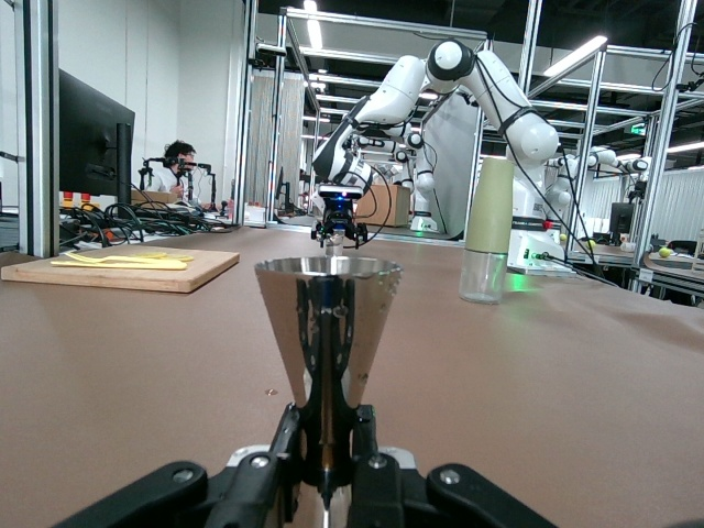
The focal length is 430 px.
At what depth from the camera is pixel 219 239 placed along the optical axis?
1.33 meters

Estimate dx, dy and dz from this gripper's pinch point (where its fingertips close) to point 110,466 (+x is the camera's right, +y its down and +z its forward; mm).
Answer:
(-108, 34, 40)

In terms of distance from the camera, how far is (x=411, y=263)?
1165mm

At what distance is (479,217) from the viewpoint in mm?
696

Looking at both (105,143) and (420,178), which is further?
(420,178)

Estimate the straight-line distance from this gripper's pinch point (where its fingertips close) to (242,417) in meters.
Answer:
0.12

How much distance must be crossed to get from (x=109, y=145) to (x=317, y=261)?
151.1cm

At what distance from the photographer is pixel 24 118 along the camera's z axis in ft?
2.11

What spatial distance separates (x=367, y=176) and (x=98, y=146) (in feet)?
2.80

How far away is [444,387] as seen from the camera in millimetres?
338

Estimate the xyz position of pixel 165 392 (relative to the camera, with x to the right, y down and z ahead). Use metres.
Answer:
(-0.128, 0.083, 0.286)

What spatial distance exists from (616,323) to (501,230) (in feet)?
0.71

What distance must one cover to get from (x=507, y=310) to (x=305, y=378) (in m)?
0.58

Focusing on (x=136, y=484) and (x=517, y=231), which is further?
(x=517, y=231)

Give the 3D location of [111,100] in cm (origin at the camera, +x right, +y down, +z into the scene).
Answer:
(-79.9, -55.1, 138.2)

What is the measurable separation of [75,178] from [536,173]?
4.315ft

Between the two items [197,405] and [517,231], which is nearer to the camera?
[197,405]

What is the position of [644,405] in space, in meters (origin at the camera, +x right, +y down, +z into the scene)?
(0.231, 0.109, 0.338)

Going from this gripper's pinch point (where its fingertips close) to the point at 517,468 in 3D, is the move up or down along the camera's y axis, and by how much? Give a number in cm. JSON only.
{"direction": "down", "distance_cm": 4.8}

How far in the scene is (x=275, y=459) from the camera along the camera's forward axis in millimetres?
120

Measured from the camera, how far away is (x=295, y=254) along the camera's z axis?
3.636ft

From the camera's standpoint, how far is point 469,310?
2.073 ft

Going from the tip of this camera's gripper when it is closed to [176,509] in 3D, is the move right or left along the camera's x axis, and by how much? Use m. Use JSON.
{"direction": "left", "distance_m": 0.033}

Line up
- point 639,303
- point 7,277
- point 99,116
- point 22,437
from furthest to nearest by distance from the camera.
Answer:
point 99,116, point 639,303, point 7,277, point 22,437

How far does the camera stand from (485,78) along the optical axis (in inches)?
45.64

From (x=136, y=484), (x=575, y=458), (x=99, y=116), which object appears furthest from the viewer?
(x=99, y=116)

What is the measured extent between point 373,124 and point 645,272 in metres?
1.31
